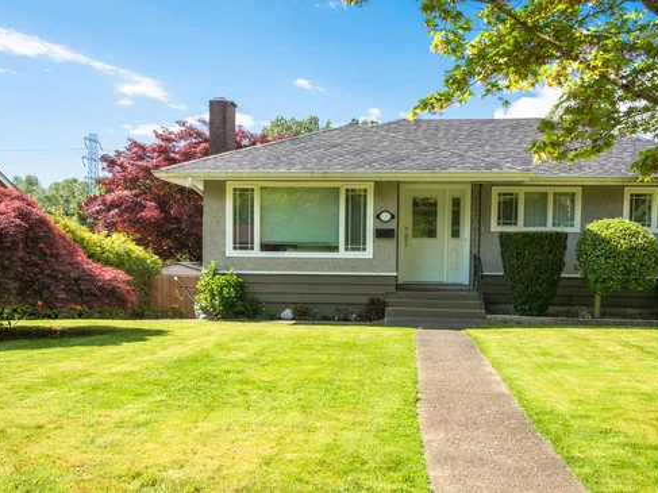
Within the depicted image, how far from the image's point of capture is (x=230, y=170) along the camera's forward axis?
1074cm

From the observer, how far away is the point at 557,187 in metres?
11.5

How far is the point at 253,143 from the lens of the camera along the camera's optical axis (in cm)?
2270

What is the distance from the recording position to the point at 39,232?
813 centimetres

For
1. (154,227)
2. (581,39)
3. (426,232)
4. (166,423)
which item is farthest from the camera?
(154,227)

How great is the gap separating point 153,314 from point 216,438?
936 centimetres

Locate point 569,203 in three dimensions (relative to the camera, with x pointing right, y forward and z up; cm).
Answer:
(549, 1157, 99)

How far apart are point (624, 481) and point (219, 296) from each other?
8823mm

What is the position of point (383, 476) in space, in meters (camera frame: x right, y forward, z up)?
(0.34, 3.18, -1.43)

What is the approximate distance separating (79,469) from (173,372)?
241 cm

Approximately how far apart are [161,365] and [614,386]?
4964mm

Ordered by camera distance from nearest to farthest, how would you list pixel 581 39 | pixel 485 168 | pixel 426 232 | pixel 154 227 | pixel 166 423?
1. pixel 166 423
2. pixel 581 39
3. pixel 485 168
4. pixel 426 232
5. pixel 154 227

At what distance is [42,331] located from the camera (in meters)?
8.77

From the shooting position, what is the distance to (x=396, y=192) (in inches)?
434

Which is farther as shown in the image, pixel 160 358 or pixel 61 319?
pixel 61 319

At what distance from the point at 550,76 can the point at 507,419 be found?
367 cm

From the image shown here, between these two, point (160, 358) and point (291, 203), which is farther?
point (291, 203)

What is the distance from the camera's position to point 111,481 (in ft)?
10.0

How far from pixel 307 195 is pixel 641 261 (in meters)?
6.85

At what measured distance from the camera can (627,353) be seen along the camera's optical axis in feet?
23.1

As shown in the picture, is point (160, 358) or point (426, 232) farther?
point (426, 232)

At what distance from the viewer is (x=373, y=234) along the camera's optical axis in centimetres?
1106

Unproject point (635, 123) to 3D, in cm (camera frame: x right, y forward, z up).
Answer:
(303, 499, 121)
